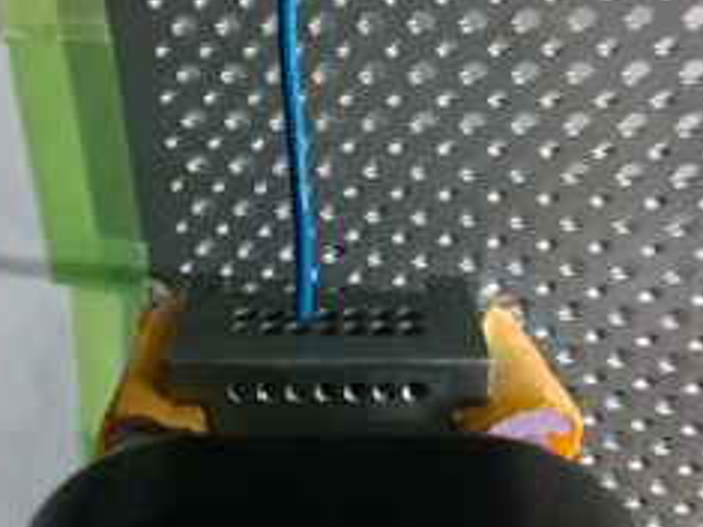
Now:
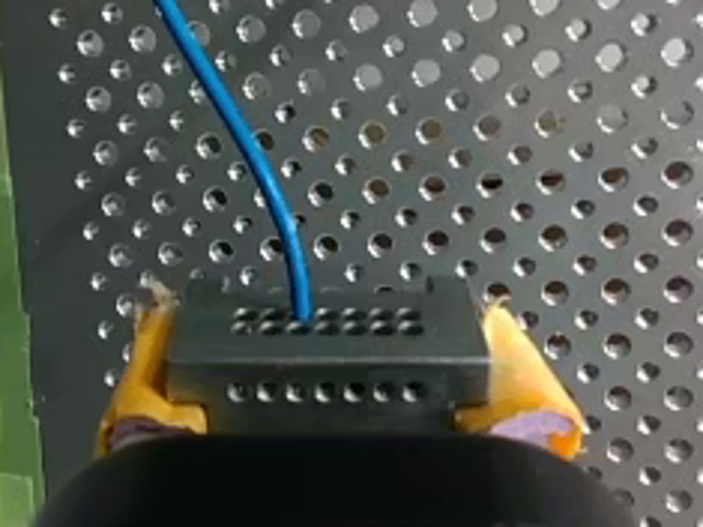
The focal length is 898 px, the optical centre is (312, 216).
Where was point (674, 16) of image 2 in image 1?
[663, 423]
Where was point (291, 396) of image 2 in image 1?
moved
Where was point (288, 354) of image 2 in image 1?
moved
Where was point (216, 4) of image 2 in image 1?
hidden
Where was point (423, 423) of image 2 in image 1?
on the gripper
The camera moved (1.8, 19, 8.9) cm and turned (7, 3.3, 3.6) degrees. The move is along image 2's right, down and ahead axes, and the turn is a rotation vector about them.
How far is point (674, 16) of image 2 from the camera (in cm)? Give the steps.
In image 1: (663, 423)
Lens distortion: small
Corrected for the turn = (663, 423) rotated by (-7, -3.3, -3.6) degrees = (631, 515)
Shift in y = 515 - 16 = 499 px
Pixels from centre = 515 - 216 = 299 px
Depth = (focal length * move down - pixels from centre * move ahead) / shift = (898 * 19 - 299 * 8.9) / 499 = (17062 - 2661.1) / 499 = 14400.9 / 499 = 28.9 cm
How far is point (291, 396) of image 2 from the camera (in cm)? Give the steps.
In image 1: it moved, so can't triangulate
Estimated depth: about 11.7 cm
